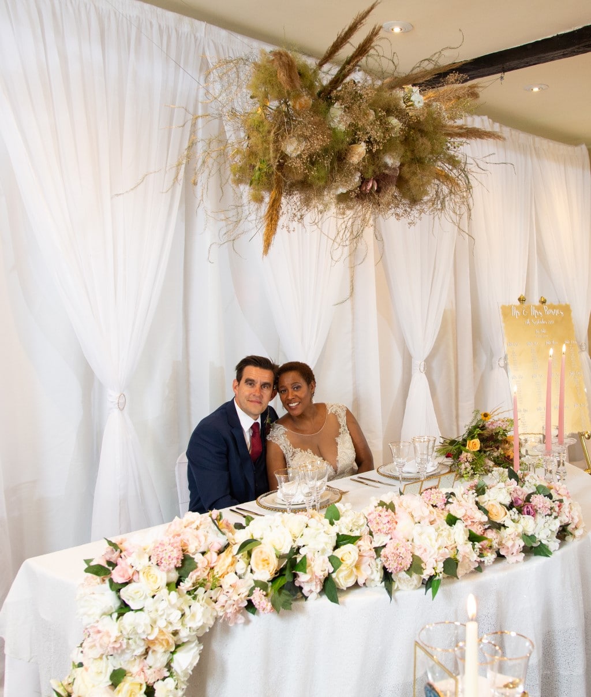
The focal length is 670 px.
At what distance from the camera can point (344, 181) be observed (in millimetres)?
2404

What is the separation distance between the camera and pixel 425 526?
1.83m

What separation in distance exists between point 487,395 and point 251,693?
183 inches

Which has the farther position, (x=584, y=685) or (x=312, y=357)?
(x=312, y=357)

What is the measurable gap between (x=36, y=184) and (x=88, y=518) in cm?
177

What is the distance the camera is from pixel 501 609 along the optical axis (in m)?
1.93

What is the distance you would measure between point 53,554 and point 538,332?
435 centimetres

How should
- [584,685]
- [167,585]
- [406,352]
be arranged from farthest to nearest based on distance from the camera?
1. [406,352]
2. [584,685]
3. [167,585]

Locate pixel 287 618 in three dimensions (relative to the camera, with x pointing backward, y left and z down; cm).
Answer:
(-170, 2, 69)

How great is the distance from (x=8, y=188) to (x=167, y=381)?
1340 mm

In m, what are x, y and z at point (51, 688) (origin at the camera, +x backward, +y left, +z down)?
(-2.02, 0.74, 1.03)

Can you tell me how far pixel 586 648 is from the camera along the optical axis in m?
2.15

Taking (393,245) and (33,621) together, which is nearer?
(33,621)

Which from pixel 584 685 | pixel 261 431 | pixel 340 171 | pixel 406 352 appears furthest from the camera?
pixel 406 352

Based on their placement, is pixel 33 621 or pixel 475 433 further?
pixel 475 433

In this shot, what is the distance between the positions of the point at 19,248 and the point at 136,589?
2.35 meters

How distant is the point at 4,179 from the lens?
3297 millimetres

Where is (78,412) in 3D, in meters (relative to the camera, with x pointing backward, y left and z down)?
(-3.55, 1.16, 0.34)

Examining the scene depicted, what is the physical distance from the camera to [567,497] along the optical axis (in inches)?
83.4

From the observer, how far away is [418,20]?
3969mm

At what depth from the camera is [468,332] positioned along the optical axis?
19.0 ft

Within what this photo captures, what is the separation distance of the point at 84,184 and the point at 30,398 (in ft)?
3.70

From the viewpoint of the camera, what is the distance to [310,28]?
4.05 metres
